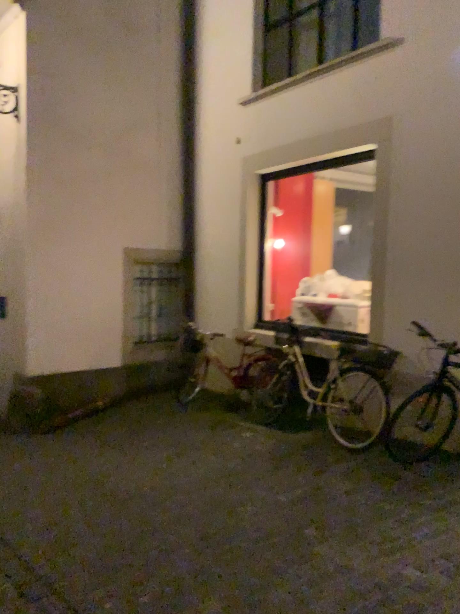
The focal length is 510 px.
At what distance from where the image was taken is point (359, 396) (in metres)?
4.64

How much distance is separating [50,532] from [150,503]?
0.67m

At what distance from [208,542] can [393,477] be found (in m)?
1.55

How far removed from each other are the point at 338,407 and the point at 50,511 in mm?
2592

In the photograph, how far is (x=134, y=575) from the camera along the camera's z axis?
2.65 meters

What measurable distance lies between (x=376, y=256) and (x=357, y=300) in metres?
0.48

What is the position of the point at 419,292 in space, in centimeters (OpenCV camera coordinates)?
(160, -6, 433)

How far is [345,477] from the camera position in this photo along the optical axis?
383cm

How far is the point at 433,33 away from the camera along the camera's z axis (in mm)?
4188

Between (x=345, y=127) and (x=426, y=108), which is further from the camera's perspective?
(x=345, y=127)

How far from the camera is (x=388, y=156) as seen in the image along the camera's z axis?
455cm

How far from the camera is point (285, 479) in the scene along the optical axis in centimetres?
386

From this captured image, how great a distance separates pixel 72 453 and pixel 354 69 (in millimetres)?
4484

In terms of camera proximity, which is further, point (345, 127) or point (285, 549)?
point (345, 127)

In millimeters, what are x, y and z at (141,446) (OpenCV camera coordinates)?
(-844, 1403, 4949)

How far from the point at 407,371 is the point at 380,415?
1.63ft

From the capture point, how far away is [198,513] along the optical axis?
3.36 meters

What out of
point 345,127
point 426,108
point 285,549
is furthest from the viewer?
point 345,127

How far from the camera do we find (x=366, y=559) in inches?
106

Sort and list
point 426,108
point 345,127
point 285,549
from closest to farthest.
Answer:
point 285,549 → point 426,108 → point 345,127

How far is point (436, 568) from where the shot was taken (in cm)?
257

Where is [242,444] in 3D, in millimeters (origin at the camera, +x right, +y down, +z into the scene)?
(120, 1333, 4781)
